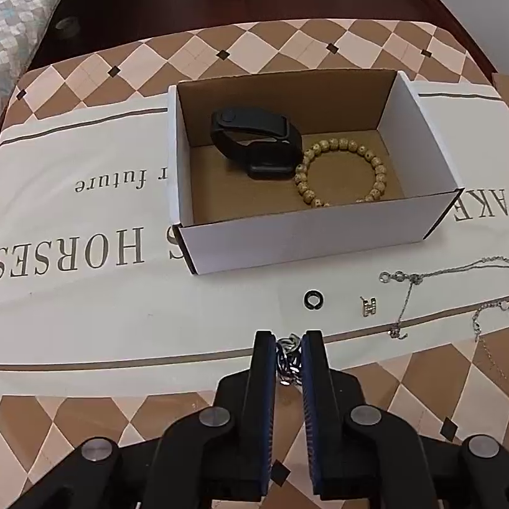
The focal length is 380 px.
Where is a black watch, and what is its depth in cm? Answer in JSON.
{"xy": [274, 154], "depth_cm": 28.4}
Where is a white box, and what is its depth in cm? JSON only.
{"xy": [336, 101], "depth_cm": 29.7}
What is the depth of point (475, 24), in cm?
102.5
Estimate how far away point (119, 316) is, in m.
0.246
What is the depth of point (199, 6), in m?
1.163
